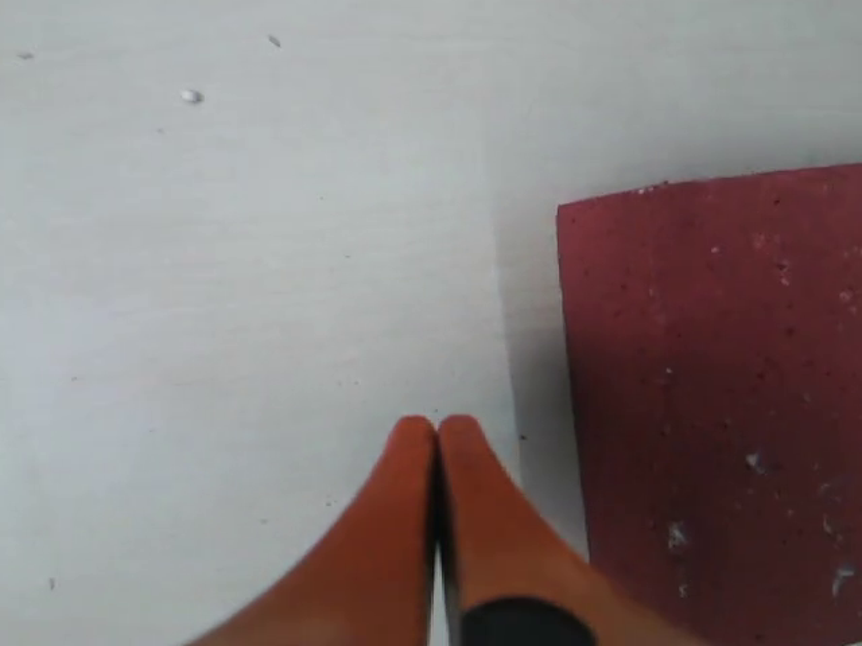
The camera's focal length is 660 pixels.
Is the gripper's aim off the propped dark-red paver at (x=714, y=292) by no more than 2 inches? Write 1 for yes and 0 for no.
0
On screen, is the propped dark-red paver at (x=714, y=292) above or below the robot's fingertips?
above
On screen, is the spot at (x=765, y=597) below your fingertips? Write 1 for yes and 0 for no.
1
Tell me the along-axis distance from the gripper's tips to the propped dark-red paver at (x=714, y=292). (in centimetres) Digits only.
3.9
